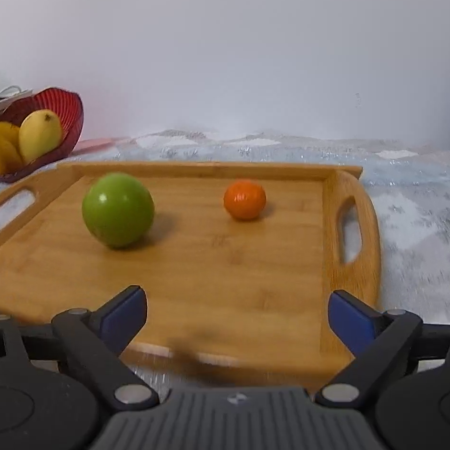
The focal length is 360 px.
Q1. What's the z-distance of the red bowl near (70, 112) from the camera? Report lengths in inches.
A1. 21.1 in

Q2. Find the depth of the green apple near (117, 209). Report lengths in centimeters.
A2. 25.7 cm

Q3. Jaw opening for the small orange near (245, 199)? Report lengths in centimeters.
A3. 3.7 cm

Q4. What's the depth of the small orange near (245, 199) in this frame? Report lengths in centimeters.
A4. 29.5 cm

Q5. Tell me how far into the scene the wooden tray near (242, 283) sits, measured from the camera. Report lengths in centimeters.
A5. 23.8 cm

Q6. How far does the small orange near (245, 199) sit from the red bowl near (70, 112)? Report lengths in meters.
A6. 0.407 m

